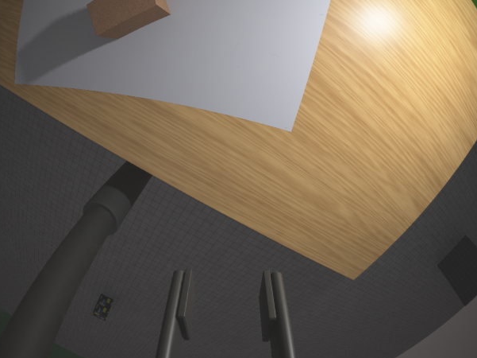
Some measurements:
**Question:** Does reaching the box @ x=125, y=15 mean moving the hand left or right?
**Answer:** left

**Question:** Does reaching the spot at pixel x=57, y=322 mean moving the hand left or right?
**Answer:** left

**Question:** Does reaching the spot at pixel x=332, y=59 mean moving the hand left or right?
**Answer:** right

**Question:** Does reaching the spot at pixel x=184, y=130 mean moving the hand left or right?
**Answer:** left

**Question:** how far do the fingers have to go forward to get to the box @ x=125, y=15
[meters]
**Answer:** 0.272 meters

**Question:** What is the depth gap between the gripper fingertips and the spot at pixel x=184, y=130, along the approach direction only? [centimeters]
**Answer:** 34.2 centimeters

